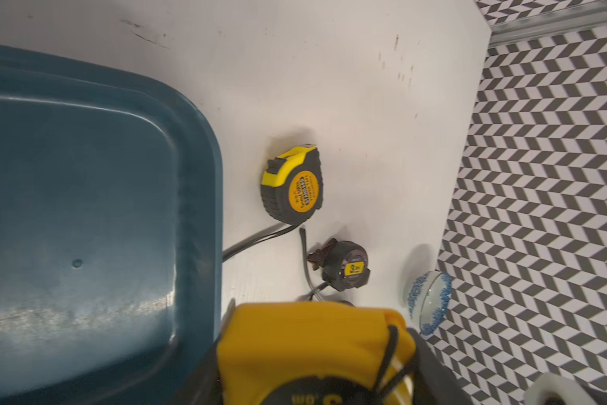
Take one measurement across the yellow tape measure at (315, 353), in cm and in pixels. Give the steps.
Actual size ≈ 5.6 cm
Edge pixels: (216, 353), (417, 353)
Size in pixels = 417 − 216 = 201 px
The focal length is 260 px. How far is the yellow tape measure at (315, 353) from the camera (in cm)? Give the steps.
Distance = focal length × actual size ÷ size in pixels = 260 × 5.6 ÷ 201 = 7.2 cm
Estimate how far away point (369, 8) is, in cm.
36.0
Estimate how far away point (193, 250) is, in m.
0.22
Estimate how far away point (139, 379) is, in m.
0.23
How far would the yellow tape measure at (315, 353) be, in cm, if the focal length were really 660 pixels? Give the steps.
Distance = focal length × actual size ÷ size in pixels = 660 × 5.6 ÷ 201 = 18.4 cm
